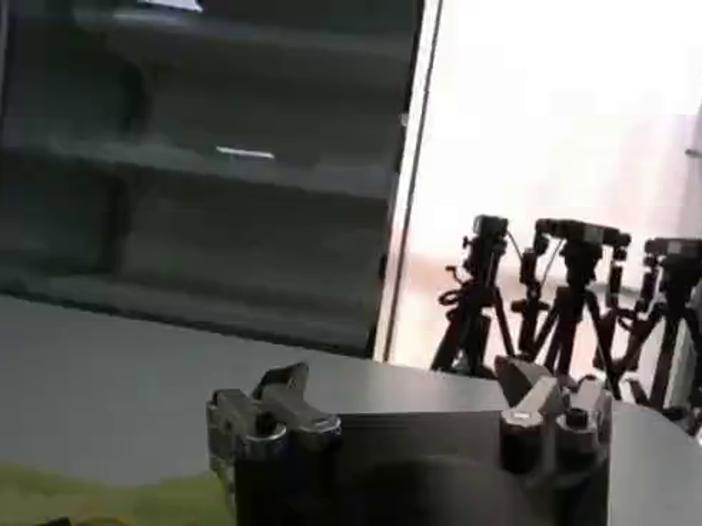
Between the surface at (66, 428) and the surface at (619, 145), the distance is 1.72 meters.
The distance from the camera to the surface at (619, 145) comes out to 1.56 meters.
Out of the surface at (578, 279) and the surface at (668, 166), the one further from the camera is the surface at (668, 166).
The camera is separated from the surface at (66, 428) by 0.39 meters.
In the depth comparison of the surface at (126, 259) and the surface at (169, 27), the closer one is the surface at (169, 27).
The distance from the camera to the surface at (248, 279) is 1.56 meters.
The 3D distance between the surface at (578, 279) and the surface at (126, 259) comes to 1.40 meters.
